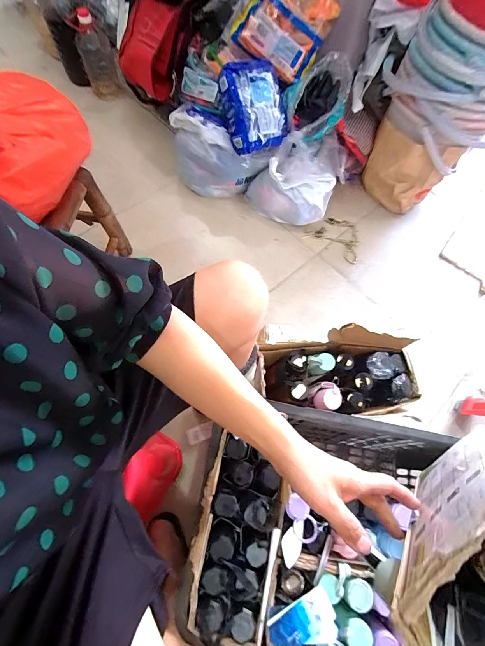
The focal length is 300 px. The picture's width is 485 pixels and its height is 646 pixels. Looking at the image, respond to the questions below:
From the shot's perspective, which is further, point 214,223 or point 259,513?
point 214,223

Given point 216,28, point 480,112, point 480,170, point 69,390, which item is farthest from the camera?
point 480,170

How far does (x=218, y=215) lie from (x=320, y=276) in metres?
0.433

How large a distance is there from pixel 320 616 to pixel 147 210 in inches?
46.46

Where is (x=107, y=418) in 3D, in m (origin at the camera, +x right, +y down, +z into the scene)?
(-0.158, 0.112, 0.347)

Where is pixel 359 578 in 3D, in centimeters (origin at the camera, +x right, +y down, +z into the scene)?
(17.8, 39.0, 45.2)

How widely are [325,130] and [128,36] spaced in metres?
0.772

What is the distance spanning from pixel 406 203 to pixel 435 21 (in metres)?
0.501

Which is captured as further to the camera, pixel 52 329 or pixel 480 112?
pixel 480 112

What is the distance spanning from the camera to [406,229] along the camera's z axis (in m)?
1.120

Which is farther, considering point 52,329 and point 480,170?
point 480,170

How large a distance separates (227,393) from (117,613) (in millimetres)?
319

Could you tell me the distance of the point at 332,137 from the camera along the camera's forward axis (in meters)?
1.025

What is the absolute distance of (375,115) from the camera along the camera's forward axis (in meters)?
1.072

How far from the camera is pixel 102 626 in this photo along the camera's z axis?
0.344 metres

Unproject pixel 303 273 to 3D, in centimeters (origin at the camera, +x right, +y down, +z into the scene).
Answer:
(21.0, -17.0, 101.9)

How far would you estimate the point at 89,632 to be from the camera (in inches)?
13.06

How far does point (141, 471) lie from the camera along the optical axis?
0.570 metres

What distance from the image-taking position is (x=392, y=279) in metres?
1.029

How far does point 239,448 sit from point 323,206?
2.720ft

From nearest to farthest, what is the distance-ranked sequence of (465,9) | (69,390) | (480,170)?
(69,390), (465,9), (480,170)

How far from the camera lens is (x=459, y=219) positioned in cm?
115.8

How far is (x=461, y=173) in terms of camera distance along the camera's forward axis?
3.757 ft
